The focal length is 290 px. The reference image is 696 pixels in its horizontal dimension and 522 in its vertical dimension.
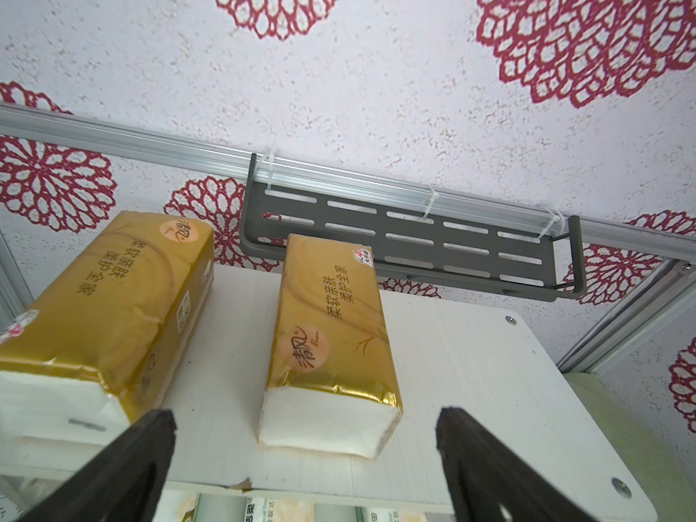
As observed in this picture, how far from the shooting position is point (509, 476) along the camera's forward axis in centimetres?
7.1

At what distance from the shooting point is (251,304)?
29.0cm

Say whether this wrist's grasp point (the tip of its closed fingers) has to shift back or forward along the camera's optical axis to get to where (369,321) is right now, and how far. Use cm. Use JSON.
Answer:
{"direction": "forward", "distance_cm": 10.8}

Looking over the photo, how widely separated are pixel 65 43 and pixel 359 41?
343 mm

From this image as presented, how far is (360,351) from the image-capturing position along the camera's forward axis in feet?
0.595

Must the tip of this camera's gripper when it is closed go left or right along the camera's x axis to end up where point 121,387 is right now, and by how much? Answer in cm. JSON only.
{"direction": "left", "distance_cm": 10.5}

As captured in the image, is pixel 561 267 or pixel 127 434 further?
pixel 561 267

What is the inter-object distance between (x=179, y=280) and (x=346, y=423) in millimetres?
145

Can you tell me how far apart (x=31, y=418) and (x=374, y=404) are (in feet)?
0.638

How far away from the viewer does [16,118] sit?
1.026 feet

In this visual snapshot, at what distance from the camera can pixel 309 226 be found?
0.405 m

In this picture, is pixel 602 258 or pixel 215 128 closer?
pixel 215 128

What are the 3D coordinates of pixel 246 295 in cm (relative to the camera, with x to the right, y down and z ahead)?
(-10.9, 3.4, 29.9)

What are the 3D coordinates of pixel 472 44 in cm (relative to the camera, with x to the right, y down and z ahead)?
(13.7, -22.8, 34.6)

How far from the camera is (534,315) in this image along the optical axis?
0.627 metres

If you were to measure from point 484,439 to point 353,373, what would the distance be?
95 millimetres

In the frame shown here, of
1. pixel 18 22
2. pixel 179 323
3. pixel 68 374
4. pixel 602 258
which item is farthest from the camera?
pixel 602 258

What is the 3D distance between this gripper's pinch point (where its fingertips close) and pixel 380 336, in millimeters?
105

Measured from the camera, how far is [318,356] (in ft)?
0.565

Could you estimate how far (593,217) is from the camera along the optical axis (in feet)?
1.606

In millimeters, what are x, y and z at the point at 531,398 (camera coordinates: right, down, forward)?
(168, 120, 297)

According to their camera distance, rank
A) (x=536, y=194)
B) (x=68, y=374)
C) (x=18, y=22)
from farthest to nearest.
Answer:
1. (x=536, y=194)
2. (x=18, y=22)
3. (x=68, y=374)

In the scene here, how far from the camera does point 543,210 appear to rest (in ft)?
1.535

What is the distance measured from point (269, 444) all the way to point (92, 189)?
45.5 centimetres

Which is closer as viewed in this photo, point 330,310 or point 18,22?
point 330,310

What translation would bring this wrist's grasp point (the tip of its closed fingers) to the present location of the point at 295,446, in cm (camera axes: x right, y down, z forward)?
(-2.5, 6.9, 10.3)

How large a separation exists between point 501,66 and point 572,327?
51.7cm
